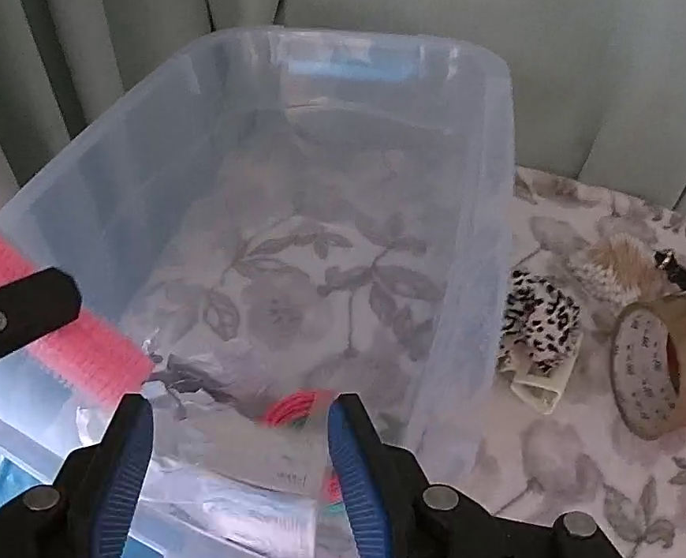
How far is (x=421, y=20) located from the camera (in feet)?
1.074

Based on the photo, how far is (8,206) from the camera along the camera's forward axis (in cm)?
18.3

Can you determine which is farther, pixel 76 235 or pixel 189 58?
pixel 189 58

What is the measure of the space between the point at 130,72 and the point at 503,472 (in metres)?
0.401

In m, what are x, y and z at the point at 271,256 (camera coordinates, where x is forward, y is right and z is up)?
(0.381, -0.056, 0.018)

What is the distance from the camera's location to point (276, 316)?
0.341 meters

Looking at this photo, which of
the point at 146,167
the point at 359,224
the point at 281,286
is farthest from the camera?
the point at 359,224

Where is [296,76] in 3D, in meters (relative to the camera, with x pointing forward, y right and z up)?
(0.315, -0.028, 0.140)

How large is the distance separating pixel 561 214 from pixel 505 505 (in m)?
0.262

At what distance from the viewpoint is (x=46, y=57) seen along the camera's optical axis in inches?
10.64

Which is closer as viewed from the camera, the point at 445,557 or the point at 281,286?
the point at 445,557

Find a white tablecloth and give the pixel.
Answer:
[624, 527]

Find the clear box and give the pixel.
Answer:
(493,196)

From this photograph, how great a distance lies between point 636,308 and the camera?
274 millimetres

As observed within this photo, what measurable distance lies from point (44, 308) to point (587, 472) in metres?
0.297

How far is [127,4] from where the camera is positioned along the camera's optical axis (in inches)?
12.26

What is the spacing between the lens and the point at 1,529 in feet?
0.183

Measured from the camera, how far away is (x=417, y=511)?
78mm

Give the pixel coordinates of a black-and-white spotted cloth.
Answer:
(541, 326)

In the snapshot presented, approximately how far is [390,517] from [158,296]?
1.034ft
